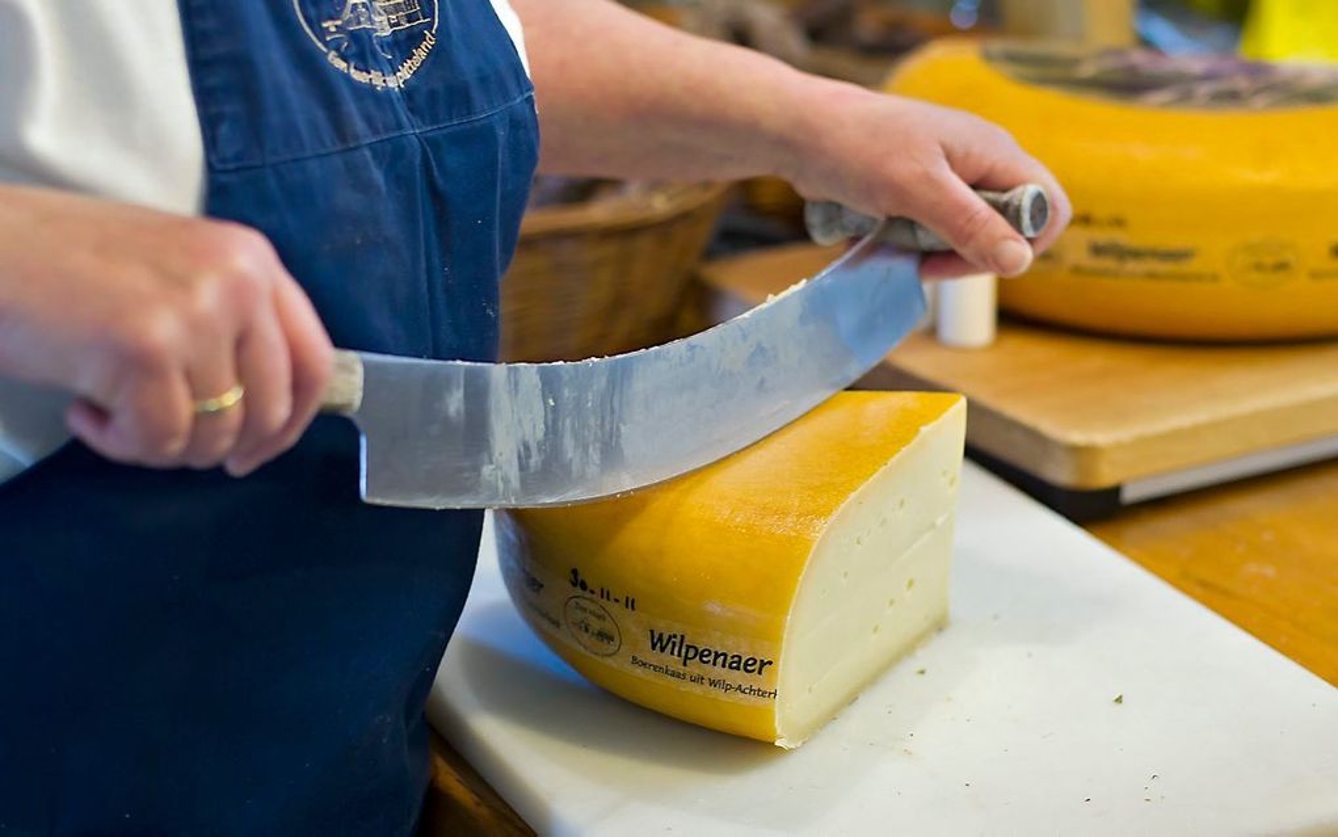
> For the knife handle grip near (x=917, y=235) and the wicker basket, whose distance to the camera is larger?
wicker basket
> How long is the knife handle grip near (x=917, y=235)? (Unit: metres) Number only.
0.127
